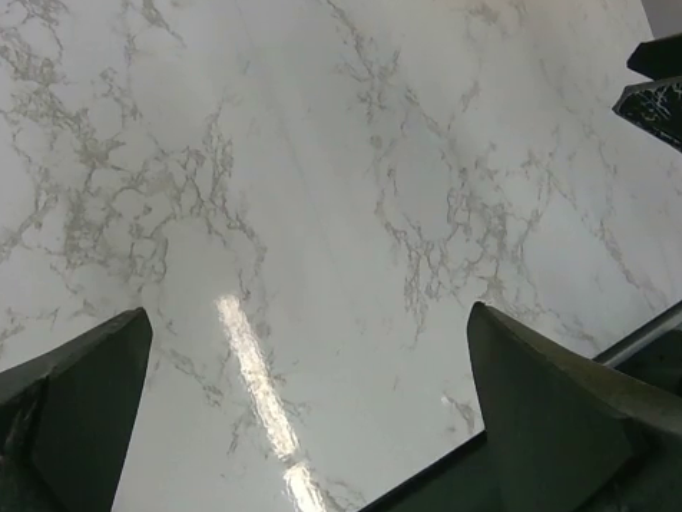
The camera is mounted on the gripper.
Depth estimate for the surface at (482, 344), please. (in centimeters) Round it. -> 14 cm
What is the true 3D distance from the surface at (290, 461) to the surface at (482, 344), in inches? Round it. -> 13 in
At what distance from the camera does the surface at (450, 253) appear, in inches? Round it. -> 21 in
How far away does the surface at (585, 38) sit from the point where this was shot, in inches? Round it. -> 25 in
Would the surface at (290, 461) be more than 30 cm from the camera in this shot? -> Yes
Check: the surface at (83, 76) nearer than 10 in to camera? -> No
